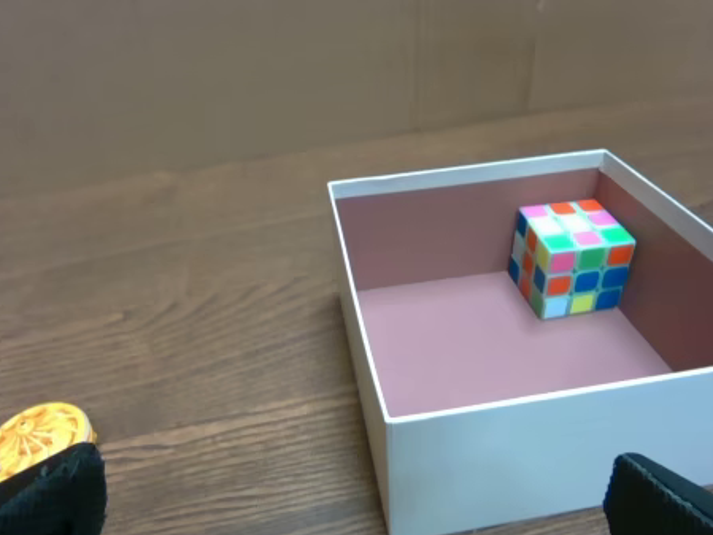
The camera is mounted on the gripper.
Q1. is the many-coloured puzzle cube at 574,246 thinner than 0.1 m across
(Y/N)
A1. Y

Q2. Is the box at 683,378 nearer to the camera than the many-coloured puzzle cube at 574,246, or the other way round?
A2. box

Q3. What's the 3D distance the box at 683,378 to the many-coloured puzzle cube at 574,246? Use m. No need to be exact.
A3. 0.14

